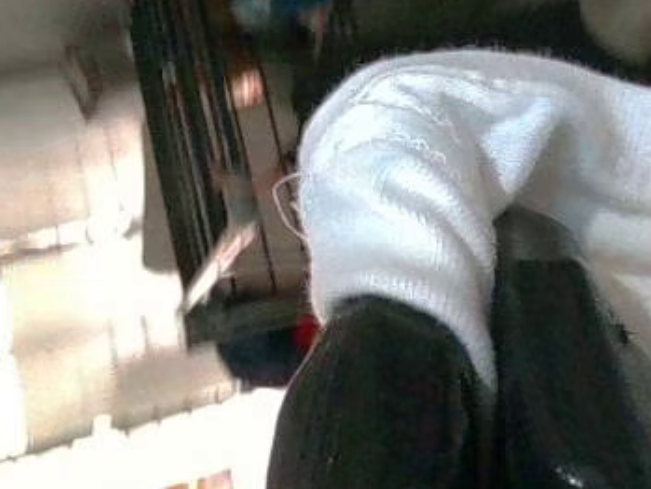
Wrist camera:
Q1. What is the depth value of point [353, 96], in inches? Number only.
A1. 3.6

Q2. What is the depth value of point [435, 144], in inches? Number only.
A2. 3.2

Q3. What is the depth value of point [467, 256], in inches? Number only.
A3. 2.8

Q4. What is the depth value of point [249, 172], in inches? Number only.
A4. 29.5

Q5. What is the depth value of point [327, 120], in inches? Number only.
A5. 3.6

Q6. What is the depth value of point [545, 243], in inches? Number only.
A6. 3.1

